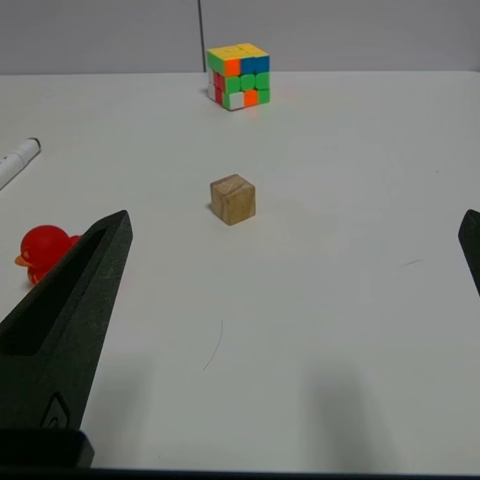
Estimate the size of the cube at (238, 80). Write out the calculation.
Actual span ≈ 7.2 cm
Edge pixels: (237, 44), (240, 108)
Apparent span = sqrt((240 - 237)^2 + (108 - 44)^2) = 64 px
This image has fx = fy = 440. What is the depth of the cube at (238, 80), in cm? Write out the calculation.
Distance = focal length * actual span / apparent span = 440 * 7.2 / 64 = 49.5 cm
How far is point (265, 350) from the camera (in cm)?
23.6
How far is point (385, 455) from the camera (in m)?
0.191
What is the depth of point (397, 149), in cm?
42.7
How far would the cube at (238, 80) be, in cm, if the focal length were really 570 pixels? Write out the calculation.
Distance = focal length * actual span / apparent span = 570 * 7.2 / 64 = 64.1 cm
